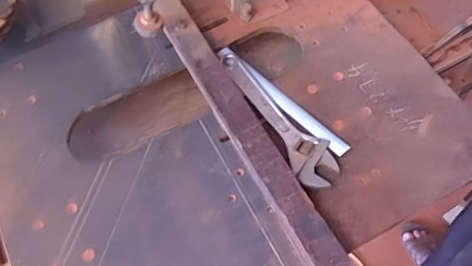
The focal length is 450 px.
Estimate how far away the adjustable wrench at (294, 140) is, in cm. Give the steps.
Edge pixels: (229, 51), (319, 187)
Real size across the line of sight ≈ 18.1 cm
Apparent size = √((319 − 229)² + (187 − 51)²) = 163 px
Distance from the camera = focal length × real size ÷ apparent size = 450 × 18.1 ÷ 163 = 50.0 cm
